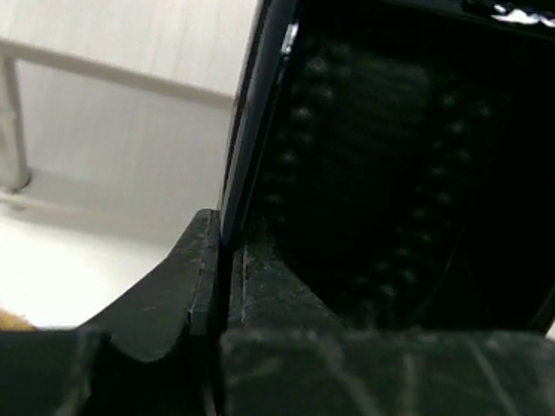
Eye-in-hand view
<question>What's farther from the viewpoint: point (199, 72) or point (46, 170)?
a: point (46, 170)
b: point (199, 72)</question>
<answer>a</answer>
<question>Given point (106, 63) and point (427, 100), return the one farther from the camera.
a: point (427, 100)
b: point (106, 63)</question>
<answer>b</answer>
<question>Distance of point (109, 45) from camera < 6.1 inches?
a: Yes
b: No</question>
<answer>b</answer>
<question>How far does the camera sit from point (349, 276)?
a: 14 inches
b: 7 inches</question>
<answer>b</answer>
